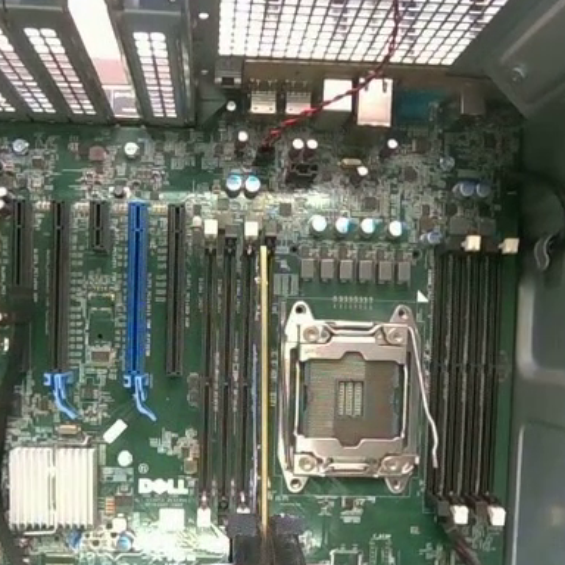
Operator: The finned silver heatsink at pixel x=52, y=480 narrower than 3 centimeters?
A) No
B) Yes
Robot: A)
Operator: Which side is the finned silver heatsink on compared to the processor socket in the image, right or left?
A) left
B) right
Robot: A)
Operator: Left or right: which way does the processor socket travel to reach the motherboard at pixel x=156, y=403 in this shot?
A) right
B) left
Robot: B)
